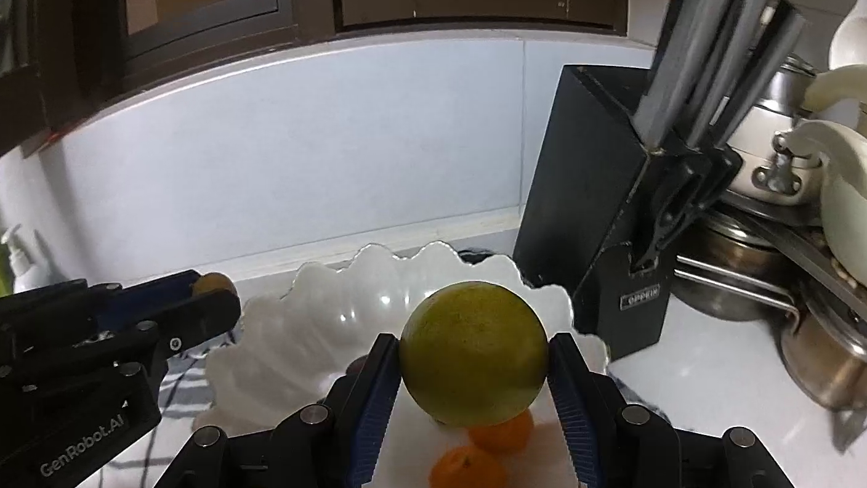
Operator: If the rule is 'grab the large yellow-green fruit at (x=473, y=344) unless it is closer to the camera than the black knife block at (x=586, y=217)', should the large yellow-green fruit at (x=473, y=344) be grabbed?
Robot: no
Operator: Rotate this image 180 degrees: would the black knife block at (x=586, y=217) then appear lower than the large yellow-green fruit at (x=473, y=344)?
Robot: yes
